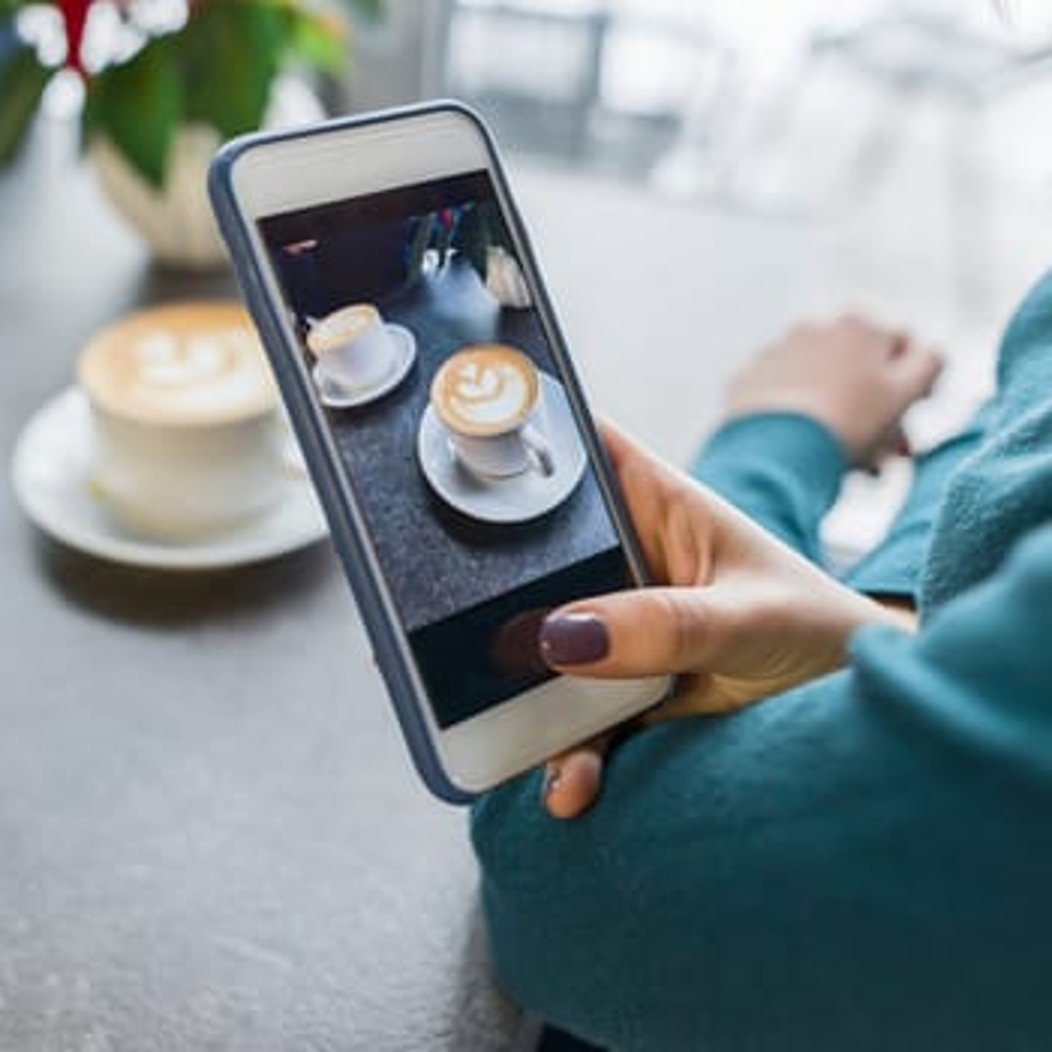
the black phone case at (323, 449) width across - 6 cm.
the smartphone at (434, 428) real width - 7 cm.
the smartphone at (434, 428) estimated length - 16 cm.
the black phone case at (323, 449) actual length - 15 cm.
